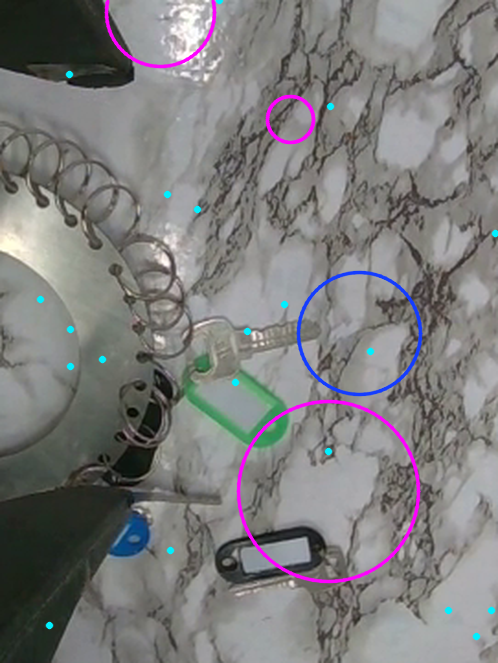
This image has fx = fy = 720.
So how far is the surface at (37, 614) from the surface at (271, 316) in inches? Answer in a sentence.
The direct distance between the surface at (37, 614) and the surface at (271, 316) works out to 7.6 inches.

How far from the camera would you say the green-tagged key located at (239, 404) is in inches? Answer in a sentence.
The depth of the green-tagged key located at (239, 404) is 11.4 inches.

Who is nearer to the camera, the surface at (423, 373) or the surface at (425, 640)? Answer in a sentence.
Between the surface at (425, 640) and the surface at (423, 373), the nearer to the camera turns out to be the surface at (423, 373).

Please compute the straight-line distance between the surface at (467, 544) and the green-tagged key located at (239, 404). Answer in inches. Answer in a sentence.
The real-world distance between the surface at (467, 544) and the green-tagged key located at (239, 404) is approximately 5.2 inches.

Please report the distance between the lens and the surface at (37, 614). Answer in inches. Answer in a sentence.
The camera is separated from the surface at (37, 614) by 3.7 inches.

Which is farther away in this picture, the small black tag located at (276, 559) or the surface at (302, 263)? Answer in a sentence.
Comparing the surface at (302, 263) and the small black tag located at (276, 559), the more distant object is the small black tag located at (276, 559).

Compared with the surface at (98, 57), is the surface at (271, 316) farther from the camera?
Yes

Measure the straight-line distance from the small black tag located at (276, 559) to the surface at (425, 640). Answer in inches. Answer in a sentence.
Taking depth into account, the small black tag located at (276, 559) and the surface at (425, 640) are 3.8 inches apart.

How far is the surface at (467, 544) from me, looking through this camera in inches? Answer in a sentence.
Along the camera's viewing axis, the surface at (467, 544) is 13.2 inches out.

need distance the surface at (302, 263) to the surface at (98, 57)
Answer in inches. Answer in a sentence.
A string stretched from the surface at (302, 263) to the surface at (98, 57) would measure 5.9 inches.

